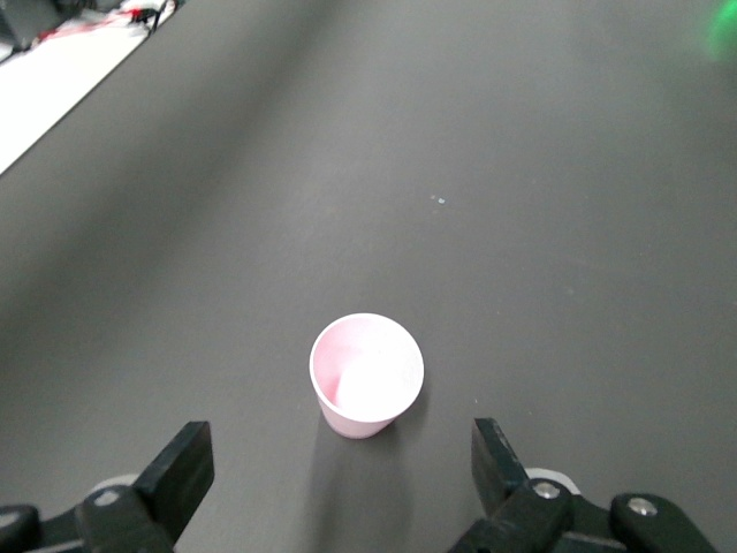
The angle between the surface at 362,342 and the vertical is 5 degrees.
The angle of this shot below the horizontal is 56 degrees.
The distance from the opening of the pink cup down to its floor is 0.08 m.
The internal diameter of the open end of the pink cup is 0.07 m.
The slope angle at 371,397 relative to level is 7 degrees.
